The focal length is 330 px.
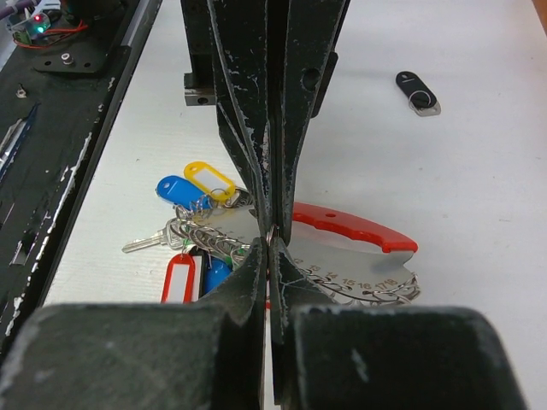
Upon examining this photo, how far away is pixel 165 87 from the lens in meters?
0.317

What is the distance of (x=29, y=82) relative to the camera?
1.038ft

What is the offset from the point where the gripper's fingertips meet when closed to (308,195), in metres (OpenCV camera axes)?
(0.029, -0.025, 0.111)

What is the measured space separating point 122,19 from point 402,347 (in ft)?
1.366

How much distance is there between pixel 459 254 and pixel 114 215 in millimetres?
256

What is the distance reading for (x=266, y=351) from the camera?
207 mm

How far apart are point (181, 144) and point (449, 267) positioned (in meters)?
0.229

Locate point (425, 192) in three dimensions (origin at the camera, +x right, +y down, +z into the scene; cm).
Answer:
(11.8, -1.1, 25.9)

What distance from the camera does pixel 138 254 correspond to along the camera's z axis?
0.240 m

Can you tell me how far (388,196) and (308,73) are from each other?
0.500 ft

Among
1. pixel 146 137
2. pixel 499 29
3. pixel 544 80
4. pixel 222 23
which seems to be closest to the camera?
pixel 222 23

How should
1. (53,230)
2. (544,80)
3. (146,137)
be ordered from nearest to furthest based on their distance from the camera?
(53,230), (146,137), (544,80)

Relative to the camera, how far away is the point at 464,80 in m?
0.314

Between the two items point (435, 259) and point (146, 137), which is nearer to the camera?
point (435, 259)

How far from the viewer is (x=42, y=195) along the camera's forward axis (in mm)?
263

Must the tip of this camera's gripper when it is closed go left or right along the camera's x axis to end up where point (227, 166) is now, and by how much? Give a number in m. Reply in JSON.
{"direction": "left", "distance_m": 0.036}

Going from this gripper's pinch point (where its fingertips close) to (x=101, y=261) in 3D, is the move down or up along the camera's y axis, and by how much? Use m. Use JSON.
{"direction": "down", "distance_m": 0.023}

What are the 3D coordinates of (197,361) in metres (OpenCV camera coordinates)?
(-0.008, 0.016, 0.034)

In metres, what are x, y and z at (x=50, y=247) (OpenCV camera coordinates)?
(-0.164, 0.030, 0.243)

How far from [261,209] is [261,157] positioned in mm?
25

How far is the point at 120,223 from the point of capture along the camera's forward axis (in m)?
0.252

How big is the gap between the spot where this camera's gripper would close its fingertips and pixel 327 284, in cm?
3.3

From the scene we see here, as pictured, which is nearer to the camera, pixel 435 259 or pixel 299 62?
pixel 299 62

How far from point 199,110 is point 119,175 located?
0.298 feet

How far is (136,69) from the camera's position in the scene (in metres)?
0.330

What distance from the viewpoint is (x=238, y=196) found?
258 millimetres
